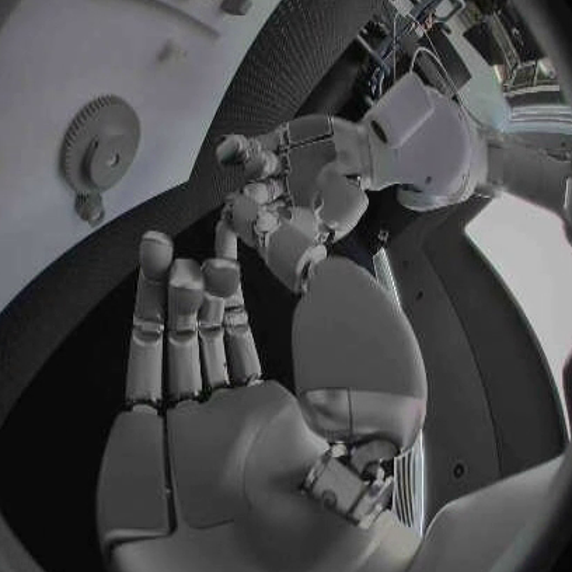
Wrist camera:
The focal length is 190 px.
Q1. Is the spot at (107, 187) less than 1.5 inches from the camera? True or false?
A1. false

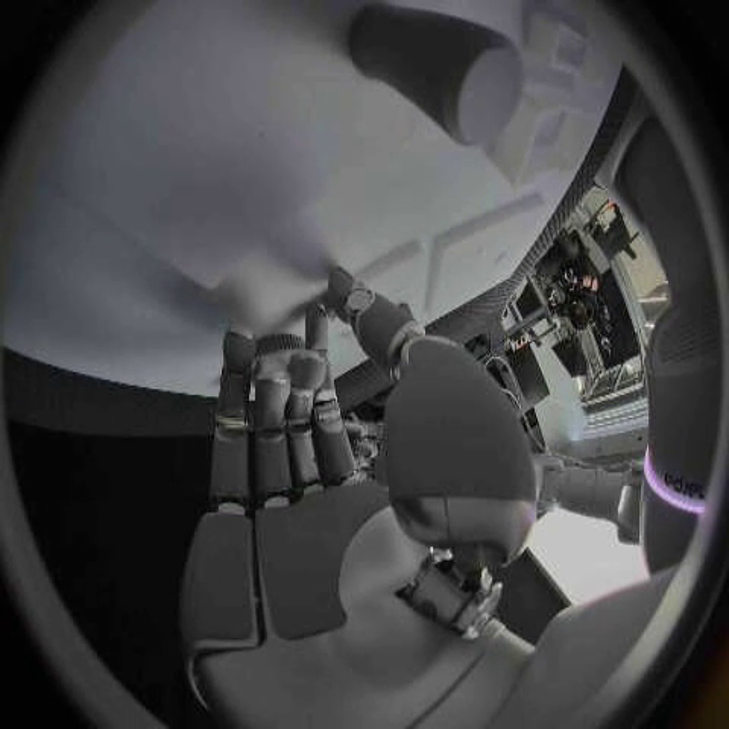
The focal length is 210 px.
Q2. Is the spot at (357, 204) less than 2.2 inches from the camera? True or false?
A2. false

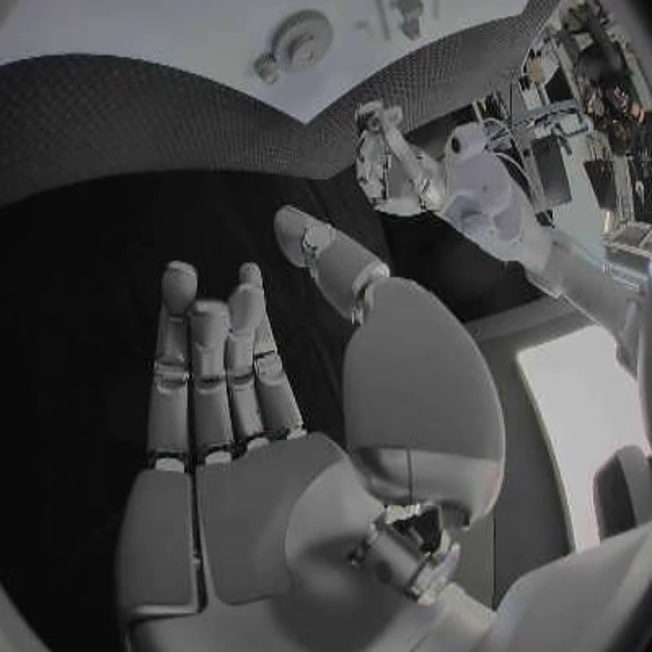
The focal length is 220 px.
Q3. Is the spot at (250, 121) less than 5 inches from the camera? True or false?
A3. false

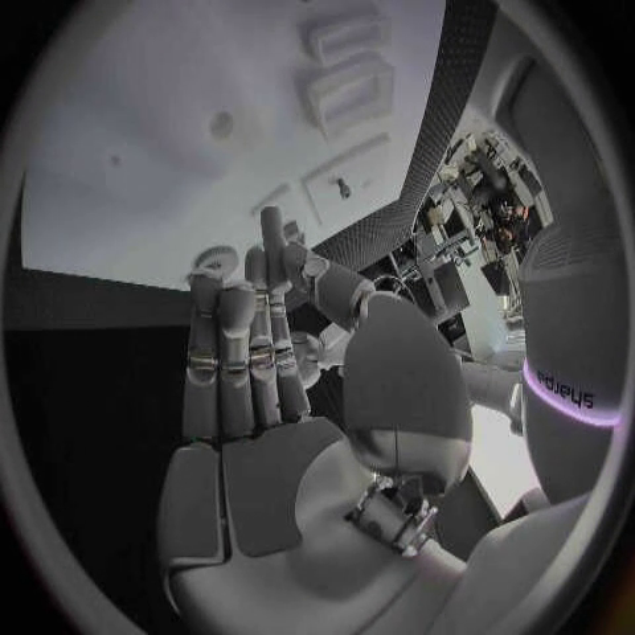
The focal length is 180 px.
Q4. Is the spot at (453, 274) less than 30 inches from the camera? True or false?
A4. false

